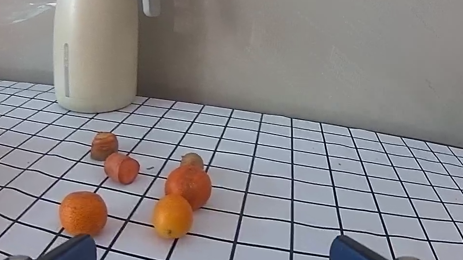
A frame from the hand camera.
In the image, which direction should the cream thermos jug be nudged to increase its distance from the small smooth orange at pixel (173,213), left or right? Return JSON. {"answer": "left"}
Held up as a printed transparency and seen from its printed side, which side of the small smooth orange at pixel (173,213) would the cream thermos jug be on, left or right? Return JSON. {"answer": "left"}
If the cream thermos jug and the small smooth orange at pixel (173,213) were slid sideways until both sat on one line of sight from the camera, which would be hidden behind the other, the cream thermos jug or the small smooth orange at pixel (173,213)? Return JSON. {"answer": "the cream thermos jug"}
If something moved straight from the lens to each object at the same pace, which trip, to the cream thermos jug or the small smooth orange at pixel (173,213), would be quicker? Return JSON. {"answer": "the small smooth orange"}
